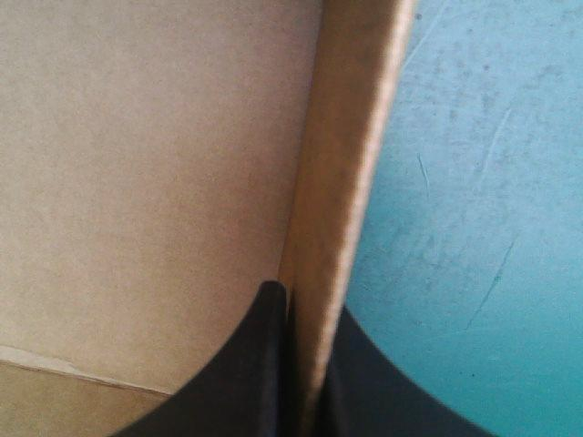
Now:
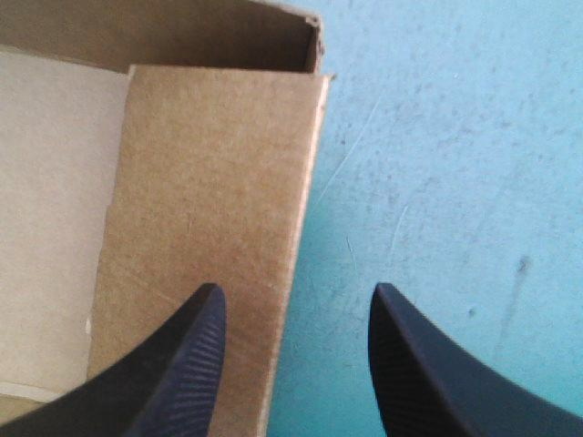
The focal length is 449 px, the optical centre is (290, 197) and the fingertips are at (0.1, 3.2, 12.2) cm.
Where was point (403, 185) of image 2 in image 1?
[505, 78]
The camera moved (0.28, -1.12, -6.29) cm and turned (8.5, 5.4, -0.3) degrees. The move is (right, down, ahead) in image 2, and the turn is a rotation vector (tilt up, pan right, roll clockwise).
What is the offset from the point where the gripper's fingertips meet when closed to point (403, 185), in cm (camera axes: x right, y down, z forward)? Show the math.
In image 1: (505, 78)
Lens distortion: small
Without the rotation = (505, 78) rotated by (-8.5, -5.4, 0.3) degrees = (451, 151)
Parallax in x = 451 - 403 = 48 px
Pixels from centre = 451 - 290 = 161 px
Depth = (focal length · move right - pixels from centre · move ahead) / parallax = (449 · 0.28 - 161 · (-6.29)) / 48 = (125.72 - (-1012.69)) / 48 = 1138.41 / 48 = 23.7 cm
Right of the camera = (x - centre x) · depth / focal length = (403 - 290) · 23.7 / 449 = 6.0 cm
Down from the camera = (y - centre y) · depth / focal length = (185 - 197) · 23.7 / 449 = -0.6 cm
Offset = (right, down, depth) - fingertips = (6.0, -0.6, 23.7) - (0.1, 3.2, 12.2) = (5.9, -3.8, 11.5) cm
Is that point where the fingertips would close? no
